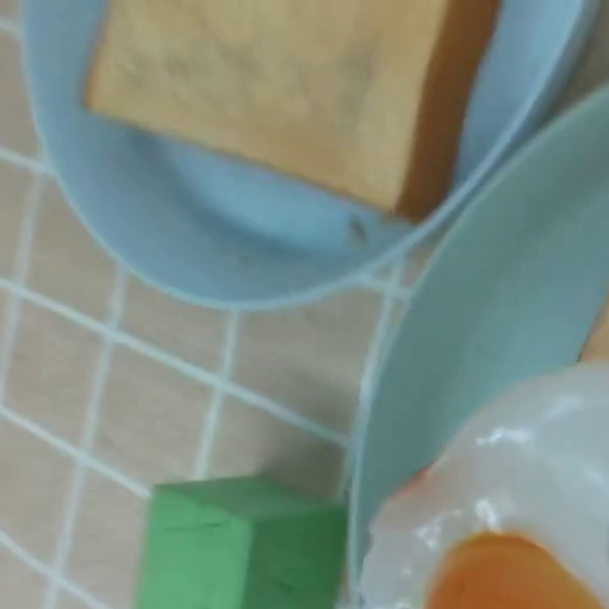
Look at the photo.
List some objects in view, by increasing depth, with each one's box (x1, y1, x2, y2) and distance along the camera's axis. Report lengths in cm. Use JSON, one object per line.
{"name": "bread slice", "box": [85, 0, 499, 220], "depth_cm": 23.9}
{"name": "light blue plate", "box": [24, 0, 597, 307], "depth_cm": 29.1}

